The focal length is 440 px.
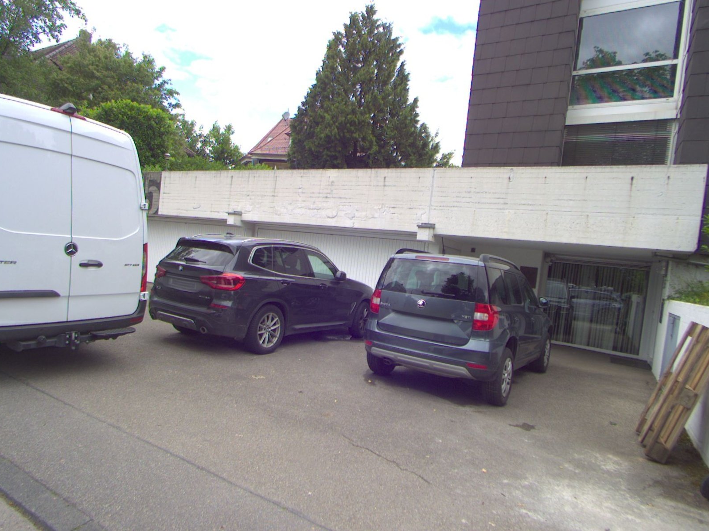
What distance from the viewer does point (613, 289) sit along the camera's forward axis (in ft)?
33.5

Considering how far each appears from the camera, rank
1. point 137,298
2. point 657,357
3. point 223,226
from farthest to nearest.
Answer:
point 223,226, point 657,357, point 137,298

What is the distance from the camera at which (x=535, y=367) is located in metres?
7.17

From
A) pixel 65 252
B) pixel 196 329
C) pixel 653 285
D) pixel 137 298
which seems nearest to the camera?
pixel 65 252

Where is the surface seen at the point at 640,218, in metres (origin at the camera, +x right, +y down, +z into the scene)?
(4.71, -0.74, 7.43)

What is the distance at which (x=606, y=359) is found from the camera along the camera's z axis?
9145mm

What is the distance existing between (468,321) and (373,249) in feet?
18.9

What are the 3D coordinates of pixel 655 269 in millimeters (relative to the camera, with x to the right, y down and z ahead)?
(6428, 93, 9633)

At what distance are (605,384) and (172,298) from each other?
21.5 feet

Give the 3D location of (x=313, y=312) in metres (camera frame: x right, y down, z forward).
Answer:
(-0.67, 0.74, 7.11)

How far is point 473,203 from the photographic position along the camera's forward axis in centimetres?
874

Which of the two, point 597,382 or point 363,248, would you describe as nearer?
point 597,382

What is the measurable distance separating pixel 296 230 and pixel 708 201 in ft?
27.5

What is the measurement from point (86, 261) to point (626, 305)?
10.6 m

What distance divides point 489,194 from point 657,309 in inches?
165

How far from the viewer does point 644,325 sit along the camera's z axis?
9.68 metres

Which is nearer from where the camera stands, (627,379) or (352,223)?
(627,379)

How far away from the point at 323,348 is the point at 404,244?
370cm

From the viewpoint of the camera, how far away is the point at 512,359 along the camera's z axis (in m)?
4.90

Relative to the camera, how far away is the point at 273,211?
36.6ft

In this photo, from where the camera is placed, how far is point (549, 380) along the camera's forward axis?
684 centimetres

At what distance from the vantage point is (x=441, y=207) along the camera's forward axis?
29.6 ft
